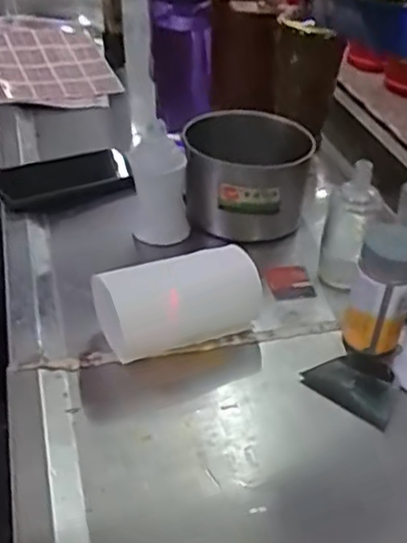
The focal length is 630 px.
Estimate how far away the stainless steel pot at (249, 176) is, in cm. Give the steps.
Endpoints: (183, 144), (317, 144)
Physical size ≈ 14.9 cm
Size in pixels = 317 − 183 = 134 px
Distance = focal length × physical size ÷ size in pixels = 630 × 14.9 ÷ 134 = 70.1 cm
